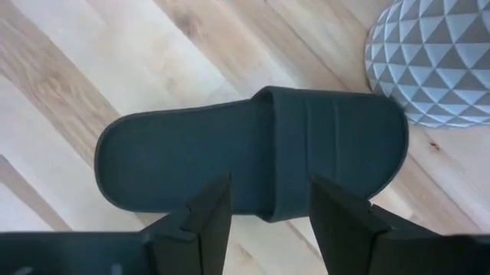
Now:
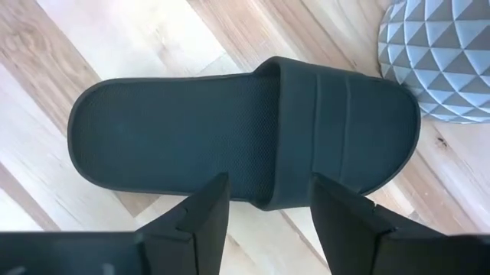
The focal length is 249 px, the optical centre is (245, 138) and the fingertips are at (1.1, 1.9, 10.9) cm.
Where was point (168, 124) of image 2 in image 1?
[181, 151]
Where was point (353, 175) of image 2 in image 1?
[349, 184]
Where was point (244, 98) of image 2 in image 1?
[245, 122]
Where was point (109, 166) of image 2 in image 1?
[132, 191]
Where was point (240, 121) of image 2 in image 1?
[242, 144]
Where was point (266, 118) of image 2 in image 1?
[265, 139]
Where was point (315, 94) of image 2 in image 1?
[305, 116]
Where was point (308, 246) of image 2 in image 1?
[314, 253]
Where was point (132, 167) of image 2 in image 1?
[151, 191]
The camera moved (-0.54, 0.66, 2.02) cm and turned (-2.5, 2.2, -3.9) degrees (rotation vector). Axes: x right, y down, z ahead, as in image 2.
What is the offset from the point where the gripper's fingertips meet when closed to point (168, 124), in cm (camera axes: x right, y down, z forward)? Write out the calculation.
Same point in image 1: (181, 151)
Lens distortion: small
Corrected for the turn = (181, 151) rotated by (2.5, -2.2, 3.9) degrees = (170, 135)
Shift in y = 135 − 124 = 11 px
Pixels from centre = 135 − 138 = -3 px
Depth = (focal length × move down − pixels from centre × move ahead) / shift = (249 × 0.66 − (-3) × 2.02) / 11 = (164.34 − (-6.06)) / 11 = 170.4 / 11 = 15.5 cm
Right of the camera = (x − centre x) × depth / focal length = (168 − 245) × 15.5 / 249 = -4.8 cm
Down from the camera = (y − centre y) × depth / focal length = (124 − 138) × 15.5 / 249 = -0.9 cm
Offset = (right, down, depth) − fingertips = (-4.8, -0.9, 15.5) − (1.1, 1.9, 10.9) = (-5.9, -2.8, 4.6) cm
Would closing now pinch that exact spot? no
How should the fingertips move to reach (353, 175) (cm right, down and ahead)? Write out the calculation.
Same point in image 1: (349, 184)
Lens distortion: small
Corrected for the turn = (349, 184) rotated by (2.5, -2.2, 3.9) degrees = (334, 179)
Shift in x = 334 − 353 = -19 px
Pixels from centre = 334 − 245 = 89 px
Depth = (focal length × move right − pixels from centre × move ahead) / shift = (249 × (-0.54) − 89 × 2.02) / (-19) = (-134.46 − 179.78) / (-19) = -314.24 / (-19) = 16.5 cm
Right of the camera = (x − centre x) × depth / focal length = (353 − 245) × 16.5 / 249 = 7.2 cm
Down from the camera = (y − centre y) × depth / focal length = (175 − 138) × 16.5 / 249 = 2.5 cm
Offset = (right, down, depth) − fingertips = (7.2, 2.5, 16.5) − (1.1, 1.9, 10.9) = (6.1, 0.6, 5.6) cm
Would closing now pinch that exact spot? no
